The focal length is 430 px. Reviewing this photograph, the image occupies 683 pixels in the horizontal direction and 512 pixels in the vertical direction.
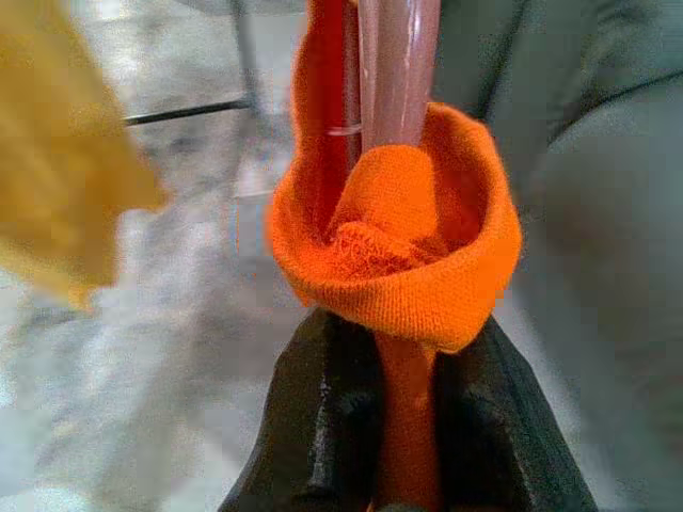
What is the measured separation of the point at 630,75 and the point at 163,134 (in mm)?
833

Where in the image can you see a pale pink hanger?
[396, 63]

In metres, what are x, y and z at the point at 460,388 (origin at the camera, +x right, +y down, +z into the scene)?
(0.017, 0.019, 0.061)

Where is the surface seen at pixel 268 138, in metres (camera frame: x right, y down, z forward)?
(-0.160, -0.248, 0.945)

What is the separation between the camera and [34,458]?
63.0cm

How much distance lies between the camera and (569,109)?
51.9 centimetres

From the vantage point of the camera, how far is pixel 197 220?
841 mm

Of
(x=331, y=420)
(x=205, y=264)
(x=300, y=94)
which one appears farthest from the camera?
(x=205, y=264)

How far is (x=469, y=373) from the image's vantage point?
6.2 centimetres

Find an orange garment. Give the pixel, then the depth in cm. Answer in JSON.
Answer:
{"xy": [396, 240], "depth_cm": 6.7}

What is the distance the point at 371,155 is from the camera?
7.0 centimetres

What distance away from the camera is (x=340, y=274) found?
6.8 cm

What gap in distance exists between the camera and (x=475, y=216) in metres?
0.069

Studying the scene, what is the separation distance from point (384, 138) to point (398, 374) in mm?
37

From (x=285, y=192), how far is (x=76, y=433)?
74.8 cm

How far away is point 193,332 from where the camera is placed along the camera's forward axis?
2.470 feet

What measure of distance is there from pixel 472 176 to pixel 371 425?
0.041 m

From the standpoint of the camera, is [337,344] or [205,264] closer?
[337,344]

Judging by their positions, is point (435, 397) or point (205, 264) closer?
point (435, 397)
